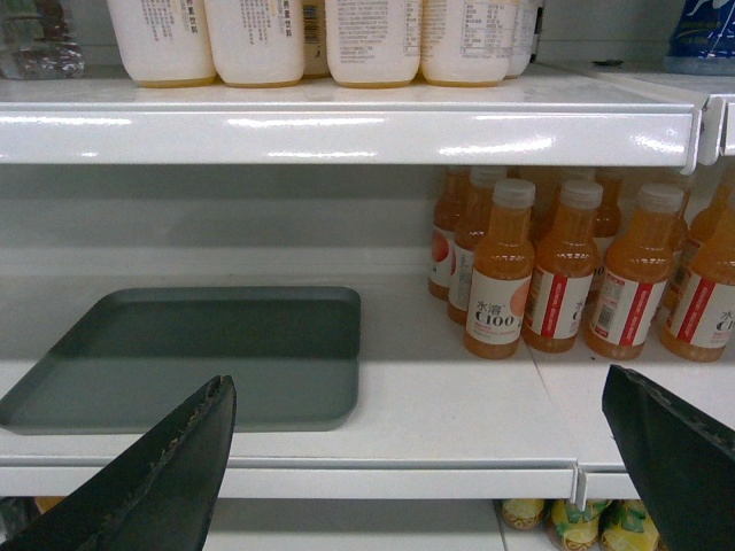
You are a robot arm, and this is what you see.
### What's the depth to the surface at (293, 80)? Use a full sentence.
The range from the camera to the surface at (293, 80) is 12.5 inches.

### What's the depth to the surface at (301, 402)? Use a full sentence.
The range from the camera to the surface at (301, 402) is 17.6 inches.

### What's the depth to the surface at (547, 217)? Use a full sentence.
The range from the camera to the surface at (547, 217) is 19.5 inches.

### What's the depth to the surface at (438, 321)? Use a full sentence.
The range from the camera to the surface at (438, 321) is 22.8 inches.

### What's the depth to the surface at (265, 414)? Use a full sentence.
The range from the camera to the surface at (265, 414) is 17.0 inches.

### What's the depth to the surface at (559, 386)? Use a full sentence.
The range from the camera to the surface at (559, 386) is 18.9 inches.

